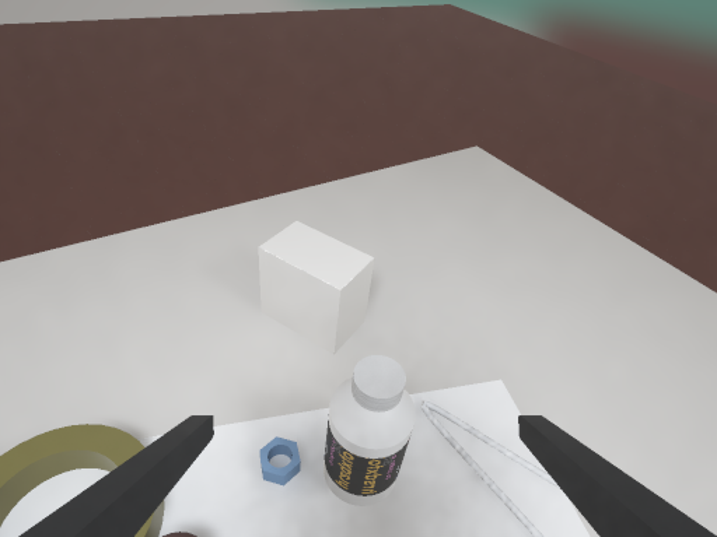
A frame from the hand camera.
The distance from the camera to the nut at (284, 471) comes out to 31.7 centimeters.
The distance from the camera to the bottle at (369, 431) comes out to 26.9 centimeters.
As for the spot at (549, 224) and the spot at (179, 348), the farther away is the spot at (549, 224).
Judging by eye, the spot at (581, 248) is 57.6 centimeters from the camera.
